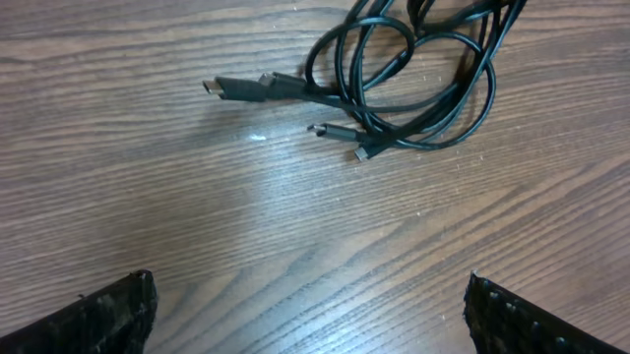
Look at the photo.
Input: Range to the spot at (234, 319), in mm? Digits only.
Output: 209
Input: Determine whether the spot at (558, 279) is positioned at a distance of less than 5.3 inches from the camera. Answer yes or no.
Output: No.
